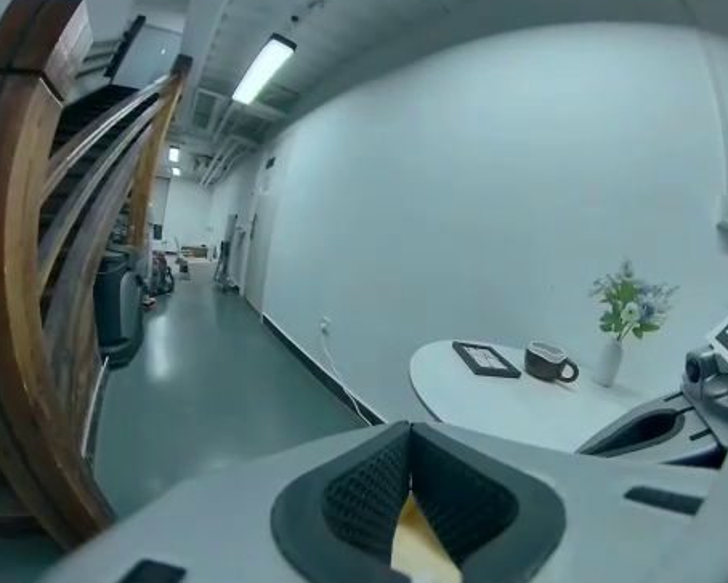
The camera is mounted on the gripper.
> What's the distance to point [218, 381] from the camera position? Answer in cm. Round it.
approximately 139 cm
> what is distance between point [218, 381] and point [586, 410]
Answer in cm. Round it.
approximately 176 cm
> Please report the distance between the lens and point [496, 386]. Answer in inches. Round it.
approximately 15 in
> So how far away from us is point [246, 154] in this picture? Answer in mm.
approximately 3860 mm
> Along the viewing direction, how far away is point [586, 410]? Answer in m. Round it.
approximately 0.31 m
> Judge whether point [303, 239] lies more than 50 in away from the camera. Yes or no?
yes
